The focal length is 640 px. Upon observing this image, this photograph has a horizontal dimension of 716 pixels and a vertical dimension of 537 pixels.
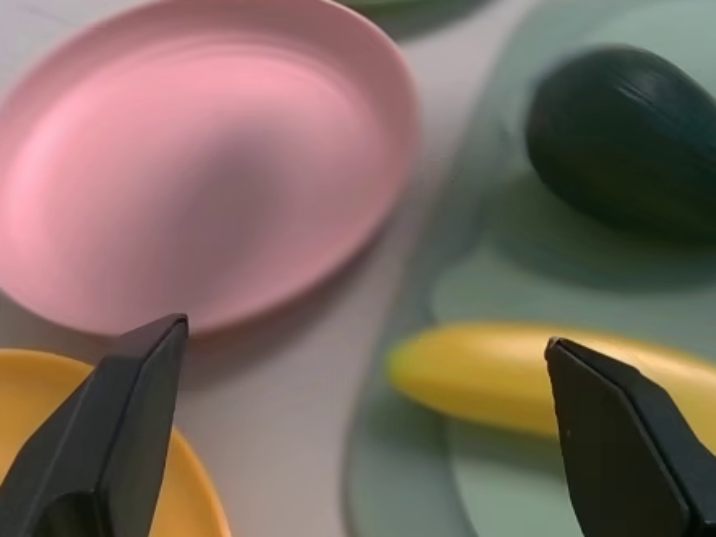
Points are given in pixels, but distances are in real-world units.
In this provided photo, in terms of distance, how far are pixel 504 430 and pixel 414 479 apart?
1.24 inches

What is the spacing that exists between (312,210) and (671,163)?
5.01 inches

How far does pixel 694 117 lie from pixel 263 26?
19.6cm

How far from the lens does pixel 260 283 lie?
0.243 meters

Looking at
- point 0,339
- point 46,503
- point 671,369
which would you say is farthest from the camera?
point 0,339

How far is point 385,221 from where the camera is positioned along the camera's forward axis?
0.258 metres

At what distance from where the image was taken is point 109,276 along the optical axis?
0.823 ft

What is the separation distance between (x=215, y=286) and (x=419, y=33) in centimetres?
16.6

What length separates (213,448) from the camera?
0.213 metres

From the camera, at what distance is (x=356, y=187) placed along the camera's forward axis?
10.31 inches

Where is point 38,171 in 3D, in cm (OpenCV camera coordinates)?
(-14.6, -4.5, 28.6)

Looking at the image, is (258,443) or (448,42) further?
(448,42)

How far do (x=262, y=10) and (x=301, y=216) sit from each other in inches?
4.66

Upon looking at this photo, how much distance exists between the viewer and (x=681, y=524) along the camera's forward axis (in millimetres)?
80

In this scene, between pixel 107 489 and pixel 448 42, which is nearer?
pixel 107 489

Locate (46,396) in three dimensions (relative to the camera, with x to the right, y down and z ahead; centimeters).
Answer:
(-10.9, 4.5, 21.4)

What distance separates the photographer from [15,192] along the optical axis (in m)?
0.278

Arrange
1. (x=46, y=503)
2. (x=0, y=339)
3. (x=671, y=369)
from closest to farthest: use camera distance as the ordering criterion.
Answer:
(x=46, y=503) < (x=671, y=369) < (x=0, y=339)

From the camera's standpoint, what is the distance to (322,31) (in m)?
0.302

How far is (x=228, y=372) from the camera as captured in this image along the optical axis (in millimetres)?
229

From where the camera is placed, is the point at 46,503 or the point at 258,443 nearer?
the point at 46,503

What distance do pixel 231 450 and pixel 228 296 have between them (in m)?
0.060

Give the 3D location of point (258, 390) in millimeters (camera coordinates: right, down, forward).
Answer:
(-36, 43, 223)
